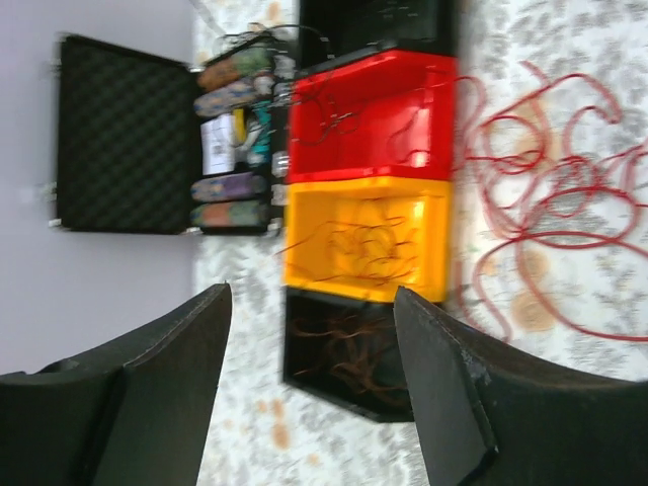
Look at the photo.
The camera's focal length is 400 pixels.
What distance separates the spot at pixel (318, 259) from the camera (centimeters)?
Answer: 49.6 cm.
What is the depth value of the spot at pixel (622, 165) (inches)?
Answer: 12.6 in.
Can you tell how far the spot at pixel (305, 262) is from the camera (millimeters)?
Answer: 483 mm.
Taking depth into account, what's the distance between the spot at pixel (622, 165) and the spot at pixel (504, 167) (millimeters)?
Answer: 92 mm.
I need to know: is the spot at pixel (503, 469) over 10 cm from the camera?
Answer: No.
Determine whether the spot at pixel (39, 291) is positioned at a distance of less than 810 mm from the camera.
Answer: Yes.
